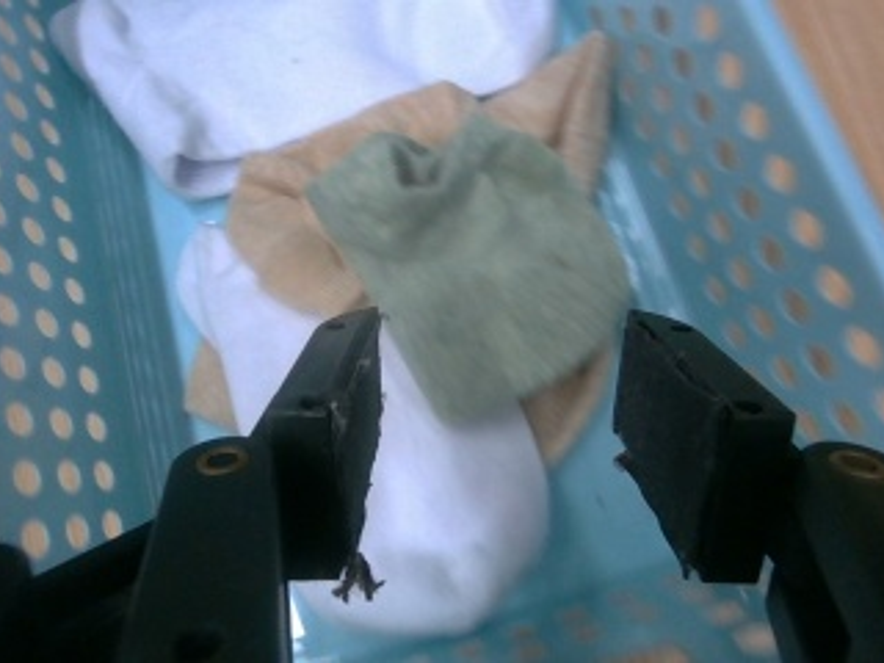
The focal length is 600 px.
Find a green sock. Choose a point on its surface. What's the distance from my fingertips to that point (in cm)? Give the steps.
Where the fingertips would meet: pixel (488, 366), depth ~ 11.2 cm
Green sock: pixel (473, 236), depth ~ 16.8 cm
Ahead = object depth - fingertip depth = 16.8 - 11.2 = 5.6 cm
Right of the fingertips ~ 0.0 cm
Down from the fingertips ~ -3.3 cm
Distance = sqrt(ahead**2 + right**2 + down**2) = sqrt(5.6**2 + 0.0**2 + (-3.3)**2) = 6.5 cm
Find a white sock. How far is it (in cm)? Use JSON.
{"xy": [457, 526], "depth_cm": 17.0}
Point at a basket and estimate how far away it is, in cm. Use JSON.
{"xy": [37, 338], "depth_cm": 16.6}
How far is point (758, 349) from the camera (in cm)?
17.1
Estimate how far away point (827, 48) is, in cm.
23.2
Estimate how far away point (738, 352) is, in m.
0.18
